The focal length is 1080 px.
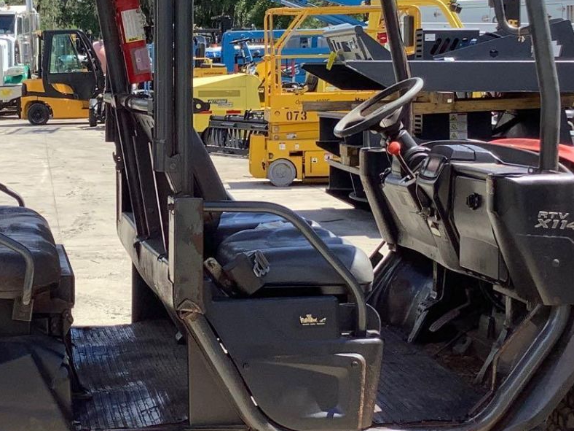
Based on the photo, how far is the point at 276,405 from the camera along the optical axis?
145 inches

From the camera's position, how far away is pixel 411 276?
5.15 metres

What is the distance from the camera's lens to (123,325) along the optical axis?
497cm

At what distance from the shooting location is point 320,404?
147 inches

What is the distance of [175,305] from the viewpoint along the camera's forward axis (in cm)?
356

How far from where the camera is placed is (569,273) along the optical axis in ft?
13.0

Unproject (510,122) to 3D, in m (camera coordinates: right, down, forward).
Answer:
(2.31, -0.98, 11.78)

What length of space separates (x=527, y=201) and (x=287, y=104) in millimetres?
10517

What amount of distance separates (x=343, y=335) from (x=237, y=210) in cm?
61

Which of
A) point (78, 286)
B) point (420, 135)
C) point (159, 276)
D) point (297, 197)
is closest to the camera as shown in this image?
point (159, 276)

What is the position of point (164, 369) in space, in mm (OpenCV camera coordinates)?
(-486, 612, 4307)

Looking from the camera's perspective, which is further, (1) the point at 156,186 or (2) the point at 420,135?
(2) the point at 420,135

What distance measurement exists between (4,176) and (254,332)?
1224 cm

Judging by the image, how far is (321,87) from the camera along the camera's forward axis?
14.6 m

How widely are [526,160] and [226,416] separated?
155 cm

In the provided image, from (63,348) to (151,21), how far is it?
1189 mm

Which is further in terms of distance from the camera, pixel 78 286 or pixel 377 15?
pixel 377 15

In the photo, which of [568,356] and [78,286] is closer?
[568,356]

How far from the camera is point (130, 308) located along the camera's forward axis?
23.7ft

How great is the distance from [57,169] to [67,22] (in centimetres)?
3150

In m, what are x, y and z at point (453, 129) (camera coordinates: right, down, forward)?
(1.70, -0.90, 11.60)

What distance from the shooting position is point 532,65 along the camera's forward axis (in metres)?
11.8

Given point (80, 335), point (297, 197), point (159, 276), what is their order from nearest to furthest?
point (159, 276)
point (80, 335)
point (297, 197)
